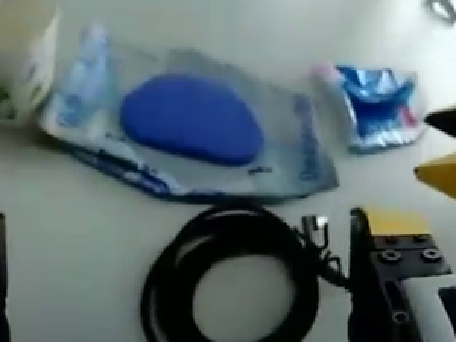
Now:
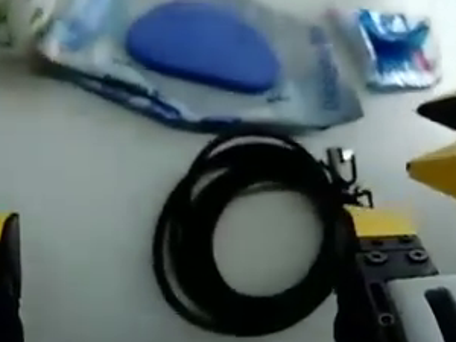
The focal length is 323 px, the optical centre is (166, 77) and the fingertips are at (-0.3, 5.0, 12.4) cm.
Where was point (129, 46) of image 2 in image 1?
[123, 121]
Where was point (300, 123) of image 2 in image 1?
[278, 194]
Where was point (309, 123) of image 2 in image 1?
[287, 193]
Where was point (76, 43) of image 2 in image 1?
[74, 118]
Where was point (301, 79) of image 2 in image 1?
[283, 150]
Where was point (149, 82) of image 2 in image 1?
[140, 157]
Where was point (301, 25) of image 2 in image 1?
[286, 93]
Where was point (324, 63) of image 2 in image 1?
[305, 132]
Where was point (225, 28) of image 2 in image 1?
[213, 101]
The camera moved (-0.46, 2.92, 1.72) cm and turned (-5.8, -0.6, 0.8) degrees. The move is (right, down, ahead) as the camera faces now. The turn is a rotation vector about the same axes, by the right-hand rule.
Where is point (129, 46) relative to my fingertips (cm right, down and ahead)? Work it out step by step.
In image 1: (123, 121)
Lens distortion: small
Corrected for the turn = (123, 121) rotated by (5.8, 0.6, -0.8) degrees = (127, 89)
Shift in y = 89 - 46 = 43 px
Pixels from centre = 89 - 77 = 12 px
Depth = (focal length * move down - pixels from centre * move ahead) / shift = (323 * 2.92 - 12 * 1.72) / 43 = (943.16 - 20.64) / 43 = 922.52 / 43 = 21.5 cm
Right of the camera = (x - centre x) * depth / focal length = (129 - 166) * 21.5 / 323 = -2.5 cm
Down from the camera = (y - centre y) * depth / focal length = (46 - 77) * 21.5 / 323 = -2.1 cm
From the fingertips = (right, down, depth) - fingertips = (-2.5, -2.1, 21.5) - (-0.3, 5.0, 12.4) = (-2.2, -7.1, 9.1) cm
Between the fingers? no
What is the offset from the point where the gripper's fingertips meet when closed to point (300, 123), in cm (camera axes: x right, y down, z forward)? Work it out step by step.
In image 1: (278, 194)
Lens distortion: too large to triangulate
Estimated depth ≈ 19.4 cm
Right of the camera ≈ 8.6 cm
Down from the camera ≈ 3.0 cm
From the fingertips = (right, down, depth) - fingertips = (8.6, 3.0, 19.4) - (-0.3, 5.0, 12.4) = (8.9, -2.0, 7.0) cm
Between the fingers? no
